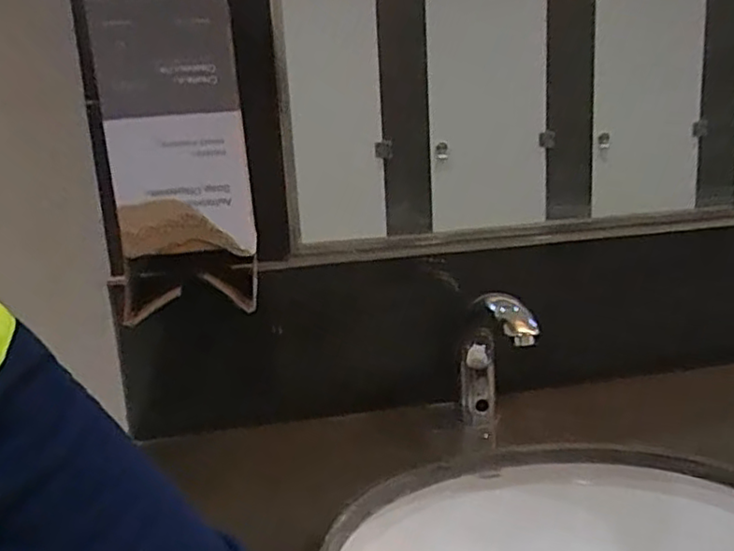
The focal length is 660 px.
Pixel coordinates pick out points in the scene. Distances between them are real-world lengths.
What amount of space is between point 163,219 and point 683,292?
79.4 centimetres

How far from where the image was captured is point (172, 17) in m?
0.593

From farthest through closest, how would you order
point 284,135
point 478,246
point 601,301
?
point 601,301 > point 478,246 > point 284,135

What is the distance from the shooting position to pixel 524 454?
0.726m

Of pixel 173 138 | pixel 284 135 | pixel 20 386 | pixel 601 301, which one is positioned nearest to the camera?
pixel 20 386

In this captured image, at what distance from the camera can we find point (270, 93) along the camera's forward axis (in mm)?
696

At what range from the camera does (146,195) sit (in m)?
0.614

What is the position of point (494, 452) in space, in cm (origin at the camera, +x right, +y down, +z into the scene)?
(13.9, 19.4, 72.7)

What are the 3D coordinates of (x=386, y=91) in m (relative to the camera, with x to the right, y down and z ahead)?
(0.085, -0.799, 2.861)

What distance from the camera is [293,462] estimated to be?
0.723 metres

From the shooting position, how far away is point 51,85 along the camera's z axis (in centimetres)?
69.0

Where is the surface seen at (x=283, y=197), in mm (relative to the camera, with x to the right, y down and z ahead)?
(-97, -90, 767)

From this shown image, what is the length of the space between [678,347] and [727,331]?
0.080m

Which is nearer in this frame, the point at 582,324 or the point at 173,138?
the point at 173,138

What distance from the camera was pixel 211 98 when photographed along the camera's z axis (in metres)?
0.595

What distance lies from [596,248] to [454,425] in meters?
0.303

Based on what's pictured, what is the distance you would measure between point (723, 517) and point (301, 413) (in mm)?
470

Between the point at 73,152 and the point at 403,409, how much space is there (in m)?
0.482

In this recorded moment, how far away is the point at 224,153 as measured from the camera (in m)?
0.617

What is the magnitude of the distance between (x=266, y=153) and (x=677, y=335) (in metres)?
0.783

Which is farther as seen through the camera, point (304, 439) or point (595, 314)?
point (595, 314)

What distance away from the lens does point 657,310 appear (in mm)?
1057
